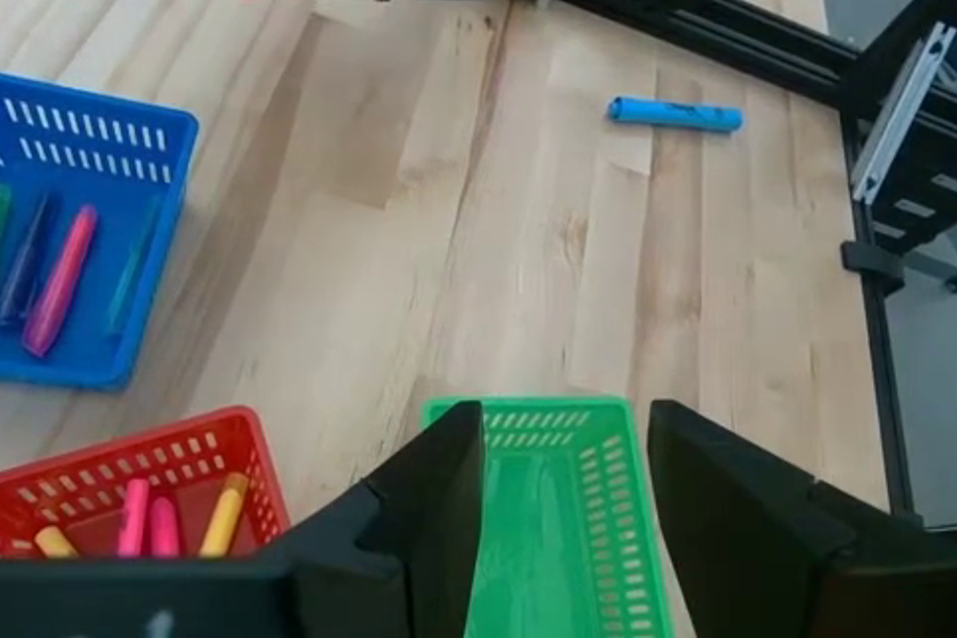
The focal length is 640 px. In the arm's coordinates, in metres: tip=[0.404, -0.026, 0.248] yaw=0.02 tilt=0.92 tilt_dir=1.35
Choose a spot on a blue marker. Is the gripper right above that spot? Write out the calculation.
Blue marker: pixel (633, 109)
Spot straight below the gripper: (384, 608)
Offset right in the picture ≈ 0.153 m
Offset up in the picture ≈ 0.366 m
Picture right, in the arm's axes = (cos(yaw), sin(yaw)) = (cos(0.02), sin(0.02)) = (1.000, 0.020)
Picture up, in the arm's axes = (-sin(yaw), cos(yaw)) = (-0.020, 1.000)
Move = offset right × picture right + offset up × picture up = 0.153 × (1.000, 0.020) + 0.366 × (-0.020, 1.000) = (0.146, 0.369) m
New position = tip + move = (0.404, -0.026) + (0.146, 0.369) = (0.550, 0.343) m
Distance to move = √(0.146² + 0.369²) = 0.397 m
Lined up (within 0.02 m)? 0.397 ≥ 0.02, so no
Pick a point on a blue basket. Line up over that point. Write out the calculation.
Blue basket: pixel (38, 137)
Spot straight below the gripper: (384, 608)
Offset right in the picture ≈ -0.214 m
Offset up in the picture ≈ 0.220 m
Picture right, in the arm's axes = (cos(yaw), sin(yaw)) = (cos(0.02), sin(0.02)) = (1.000, 0.020)
Picture up, in the arm's axes = (-sin(yaw), cos(yaw)) = (-0.020, 1.000)
Move = offset right × picture right + offset up × picture up = -0.214 × (1.000, 0.020) + 0.220 × (-0.020, 1.000) = (-0.218, 0.216) m
New position = tip + move = (0.404, -0.026) + (-0.218, 0.216) = (0.186, 0.190) m
Distance to move = √((-0.218)² + 0.216²) = 0.307 m
Already lined up (within 0.02 m)? 0.307 ≥ 0.02, so no
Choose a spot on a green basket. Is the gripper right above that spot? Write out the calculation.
Green basket: pixel (571, 605)
Spot straight below the gripper: (384, 608)
Offset right in the picture ≈ 0.098 m
Offset up in the picture ≈ 0.004 m
Picture right, in the arm's axes = (cos(yaw), sin(yaw)) = (cos(0.02), sin(0.02)) = (1.000, 0.020)
Picture up, in the arm's axes = (-sin(yaw), cos(yaw)) = (-0.020, 1.000)
Move = offset right × picture right + offset up × picture up = 0.098 × (1.000, 0.020) + 0.004 × (-0.020, 1.000) = (0.098, 0.006) m
New position = tip + move = (0.404, -0.026) + (0.098, 0.006) = (0.502, -0.020) m
Distance to move = √(0.098² + 0.006²) = 0.098 m
Lined up (within 0.02 m)? 0.098 ≥ 0.02, so no
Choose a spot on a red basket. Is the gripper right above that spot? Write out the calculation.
Red basket: pixel (60, 492)
Spot straight below the gripper: (384, 608)
Offset right in the picture ≈ -0.145 m
Offset up in the picture ≈ 0.036 m
Picture right, in the arm's axes = (cos(yaw), sin(yaw)) = (cos(0.02), sin(0.02)) = (1.000, 0.020)
Picture up, in the arm's axes = (-sin(yaw), cos(yaw)) = (-0.020, 1.000)
Move = offset right × picture right + offset up × picture up = -0.145 × (1.000, 0.020) + 0.036 × (-0.020, 1.000) = (-0.146, 0.033) m
New position = tip + move = (0.404, -0.026) + (-0.146, 0.033) = (0.258, 0.007) m
Distance to move = √((-0.146)² + 0.033²) = 0.150 m
Lined up (within 0.02 m)? 0.150 ≥ 0.02, so no
